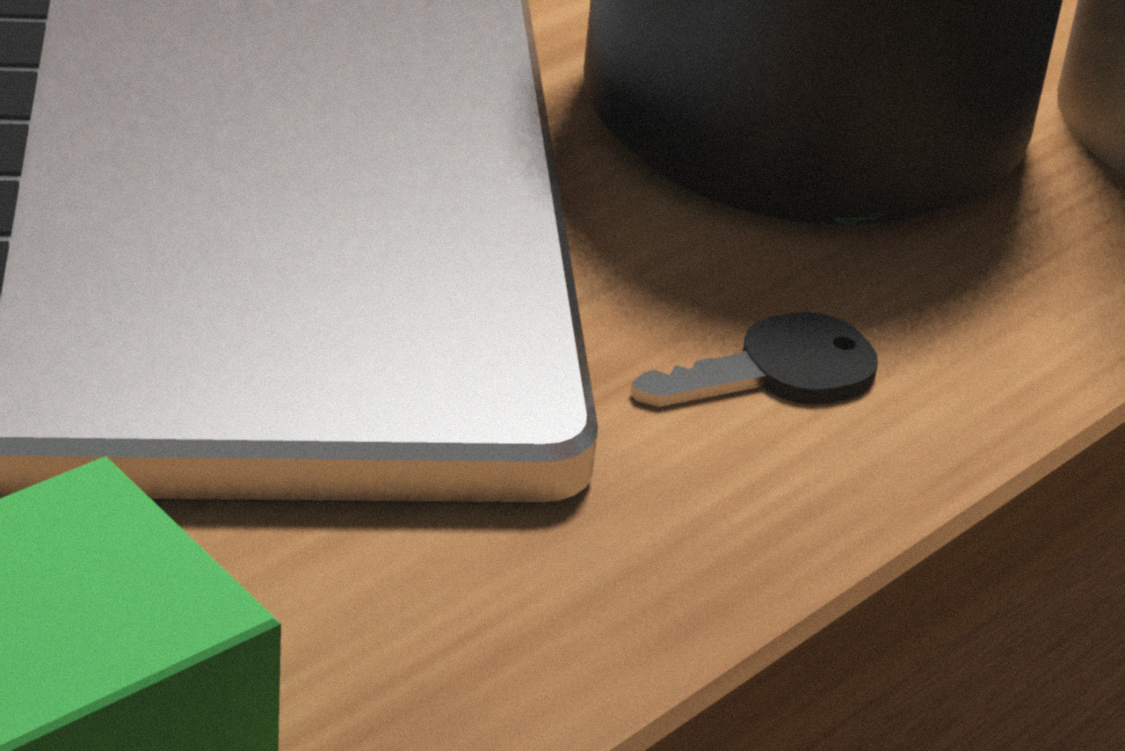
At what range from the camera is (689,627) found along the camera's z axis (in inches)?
14.34

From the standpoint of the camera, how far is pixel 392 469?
375 millimetres

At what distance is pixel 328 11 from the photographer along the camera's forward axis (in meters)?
0.48

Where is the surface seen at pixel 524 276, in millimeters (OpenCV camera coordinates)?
(-6, -17, 414)

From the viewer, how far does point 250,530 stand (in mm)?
374

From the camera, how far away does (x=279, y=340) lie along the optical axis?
1.291 ft

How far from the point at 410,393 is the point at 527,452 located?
22mm

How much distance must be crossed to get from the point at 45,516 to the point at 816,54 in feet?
0.56

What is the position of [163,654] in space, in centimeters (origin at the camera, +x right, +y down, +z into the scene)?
(-5.0, 3.5, 31.0)

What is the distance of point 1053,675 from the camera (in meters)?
1.45

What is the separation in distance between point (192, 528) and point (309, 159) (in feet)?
0.30

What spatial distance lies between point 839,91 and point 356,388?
0.11 m

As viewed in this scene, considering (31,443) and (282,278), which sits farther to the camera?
(282,278)

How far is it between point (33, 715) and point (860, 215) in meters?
0.20

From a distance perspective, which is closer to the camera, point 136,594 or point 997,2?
point 136,594

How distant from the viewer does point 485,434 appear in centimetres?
37.8

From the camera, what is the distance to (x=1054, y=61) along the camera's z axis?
519 mm

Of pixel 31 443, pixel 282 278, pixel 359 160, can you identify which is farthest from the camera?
pixel 359 160

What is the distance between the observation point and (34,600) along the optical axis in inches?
12.46

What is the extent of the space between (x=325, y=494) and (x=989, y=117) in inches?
5.93

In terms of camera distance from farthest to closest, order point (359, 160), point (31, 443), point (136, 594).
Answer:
1. point (359, 160)
2. point (31, 443)
3. point (136, 594)

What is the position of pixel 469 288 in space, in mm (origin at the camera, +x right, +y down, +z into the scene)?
(-15, -14, 410)
